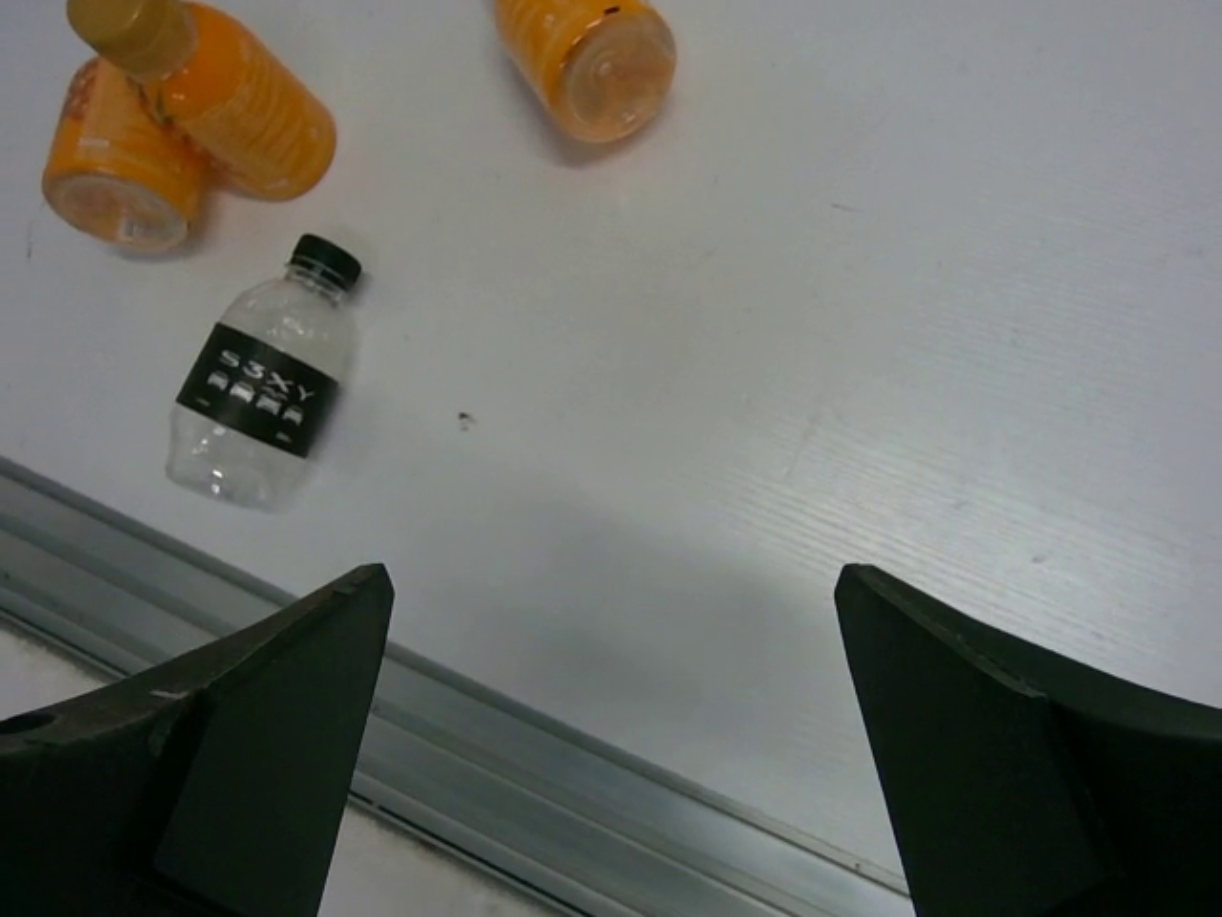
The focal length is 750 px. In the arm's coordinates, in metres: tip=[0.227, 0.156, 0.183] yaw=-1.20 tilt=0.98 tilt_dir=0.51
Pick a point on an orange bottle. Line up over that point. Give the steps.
Orange bottle: pixel (596, 62)
Where the gripper would land: (704, 568)
Error right in the picture ≈ -0.035 m
Error up in the picture ≈ 0.217 m
Picture right, in the arm's axes = (cos(yaw), sin(yaw)) = (cos(-1.20), sin(-1.20)) = (0.362, -0.932)
Picture up, in the arm's axes = (-sin(yaw), cos(yaw)) = (0.932, 0.362)
Move = error right × picture right + error up × picture up = -0.035 × (0.362, -0.932) + 0.217 × (0.932, 0.362) = (0.190, 0.111) m
Target = tip + move = (0.227, 0.156) + (0.190, 0.111) = (0.417, 0.267) m
Length of the move = √(0.190² + 0.111²) = 0.220 m
Lined up before the move (within 0.02 m)? 0.220 ≥ 0.02, so no
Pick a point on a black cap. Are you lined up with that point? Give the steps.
Black cap: pixel (316, 256)
Where the gripper would land: (704, 568)
Error right in the picture ≈ -0.178 m
Error up in the picture ≈ 0.151 m
Picture right, in the arm's axes = (cos(yaw), sin(yaw)) = (cos(-1.20), sin(-1.20)) = (0.362, -0.932)
Picture up, in the arm's axes = (-sin(yaw), cos(yaw)) = (0.932, 0.362)
Move = error right × picture right + error up × picture up = -0.178 × (0.362, -0.932) + 0.151 × (0.932, 0.362) = (0.076, 0.221) m
Target = tip + move = (0.227, 0.156) + (0.076, 0.221) = (0.303, 0.377) m
Length of the move = √(0.076² + 0.221²) = 0.234 m
Lined up (within 0.02 m)? 0.234 ≥ 0.02, so no
